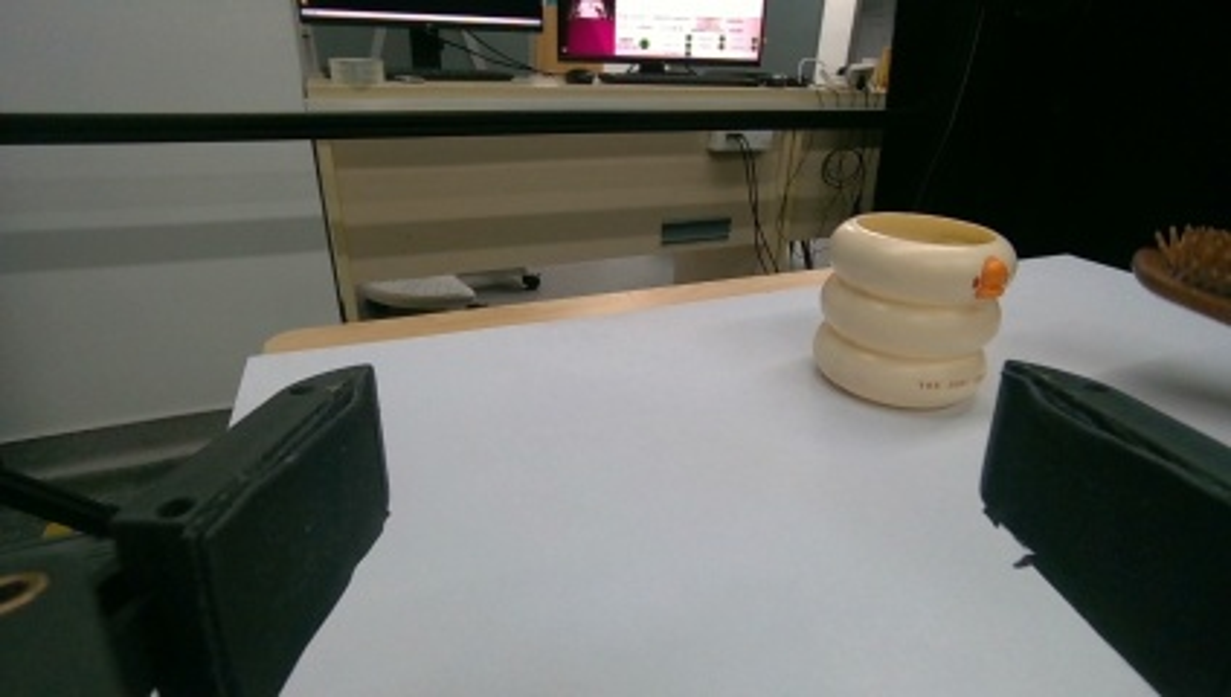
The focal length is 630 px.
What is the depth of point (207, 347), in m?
1.333
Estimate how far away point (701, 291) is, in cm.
61.8
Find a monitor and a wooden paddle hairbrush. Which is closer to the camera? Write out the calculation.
Monitor: at (643, 33), depth ~ 174.8 cm
Wooden paddle hairbrush: at (1183, 268), depth ~ 36.6 cm
Depths: 36.6 < 174.8
Closer: wooden paddle hairbrush
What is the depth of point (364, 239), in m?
1.410
